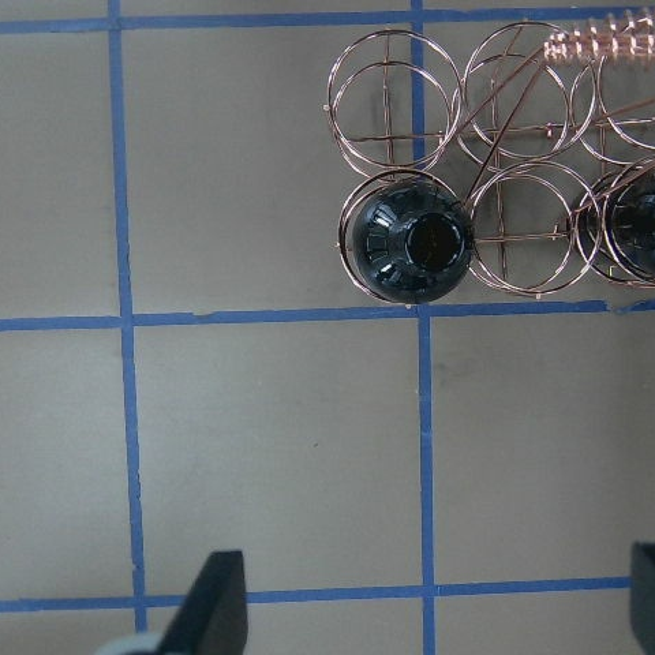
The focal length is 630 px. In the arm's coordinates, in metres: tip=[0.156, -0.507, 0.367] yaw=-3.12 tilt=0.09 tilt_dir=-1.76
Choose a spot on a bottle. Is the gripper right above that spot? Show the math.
Bottle: pixel (412, 228)
Going straight down, the gripper lands at: (395, 394)
Error right in the image ≈ 0.002 m
Error up in the image ≈ 0.100 m
Image right, in the arm's axes = (cos(yaw), sin(yaw)) = (cos(-3.12), sin(-3.12)) = (-1.000, -0.022)
Image up, in the arm's axes = (-sin(yaw), cos(yaw)) = (0.022, -1.000)
Move = error right · image right + error up · image up = 0.002 · (-1.000, -0.022) + 0.100 · (0.022, -1.000) = (0.000, -0.100) m
Target = tip + move = (0.156, -0.507) + (0.000, -0.100) = (0.156, -0.607) m
Length of the move = √(0.000² + (-0.100)²) = 0.100 m
Lined up (within 0.02 m)? 0.100 ≥ 0.02, so no
